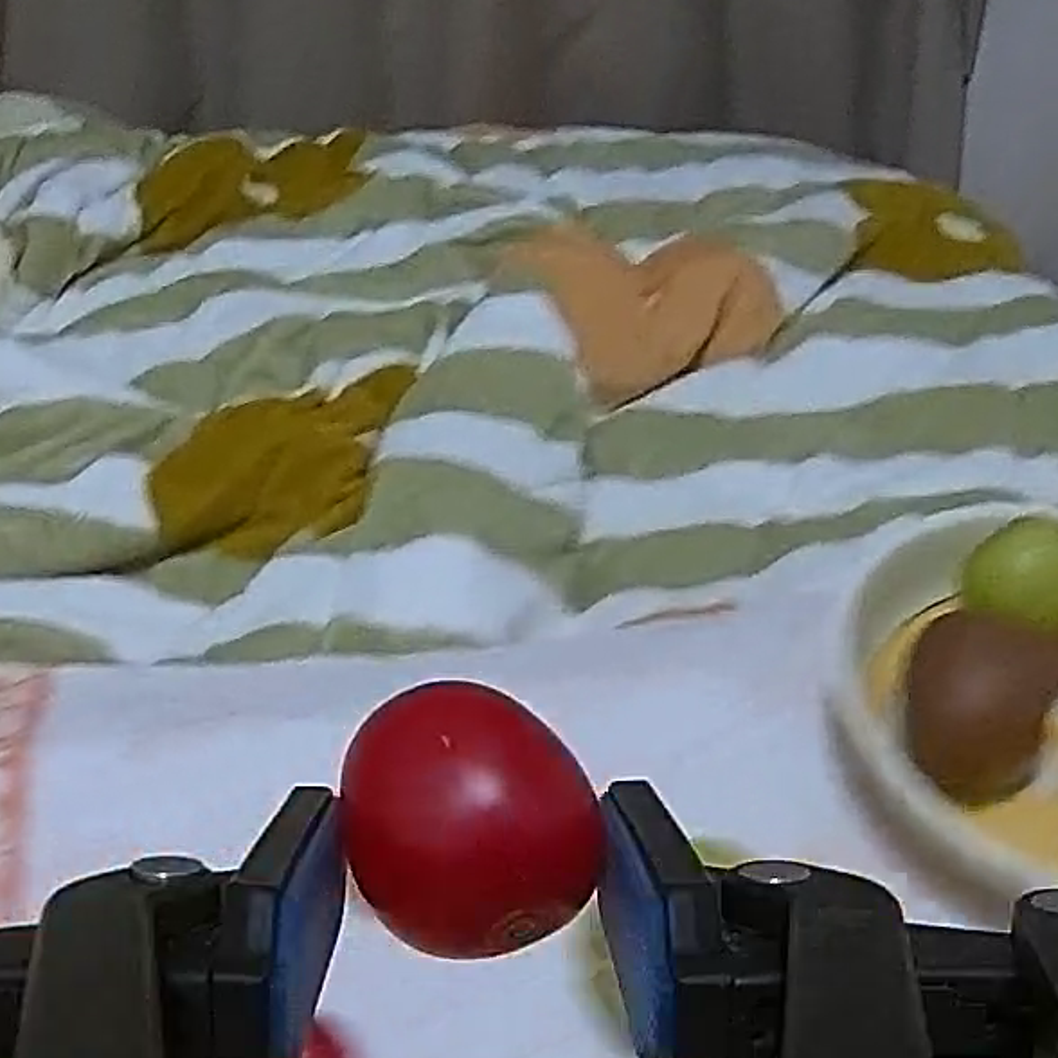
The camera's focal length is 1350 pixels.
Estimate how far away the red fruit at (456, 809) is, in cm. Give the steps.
Physical size ≈ 3.2 cm
Opposite edges: (386, 704), (541, 936)
Apparent size = √((541 - 386)² + (936 - 704)²) = 279 px
Depth = focal length · physical size / apparent size = 1350 · 3.2 / 279 = 15.5 cm
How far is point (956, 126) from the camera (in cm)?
148.1
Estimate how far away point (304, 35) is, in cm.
143.4
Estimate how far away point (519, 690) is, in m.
0.462
